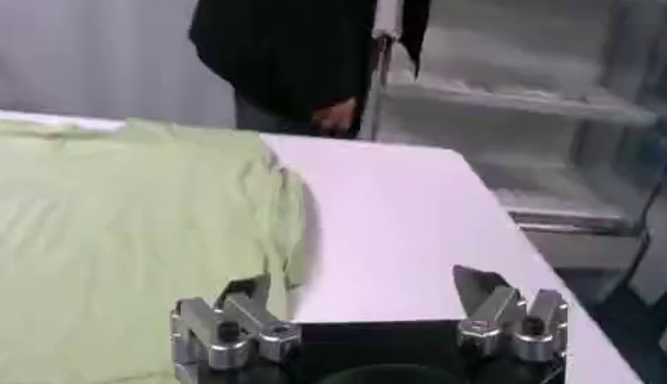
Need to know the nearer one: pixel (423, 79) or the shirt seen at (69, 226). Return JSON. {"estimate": "shirt seen at (69, 226)"}
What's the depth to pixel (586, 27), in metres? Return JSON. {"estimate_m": 1.66}
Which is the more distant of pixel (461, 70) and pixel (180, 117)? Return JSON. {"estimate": "pixel (180, 117)"}
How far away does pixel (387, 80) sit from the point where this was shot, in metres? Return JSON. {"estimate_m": 1.21}
